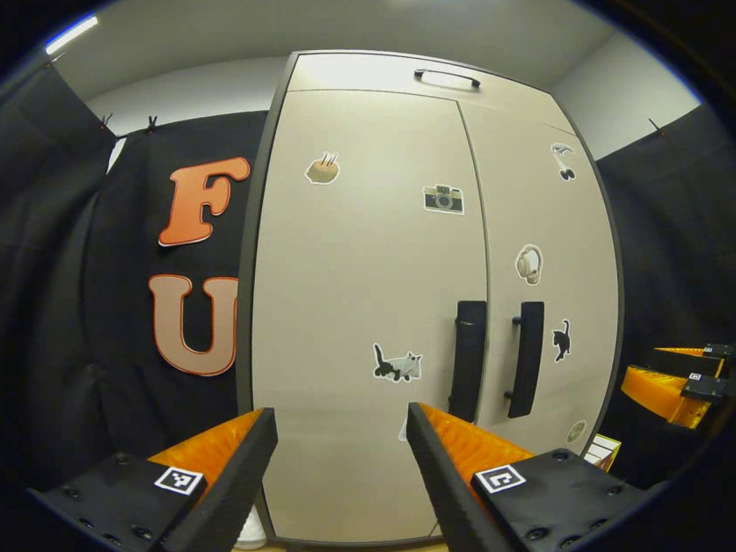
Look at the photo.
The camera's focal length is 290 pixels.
distance from camera to pixel [526, 341] (cm): 27
deeper object, pixel [383, 408] vs pixel [486, 92]: pixel [486, 92]
straight-line distance pixel [383, 408] to pixel [486, 92] (cm): 63
measured depth of pixel [511, 301] (cm): 32
pixel [273, 245] depth estimate (cm): 31
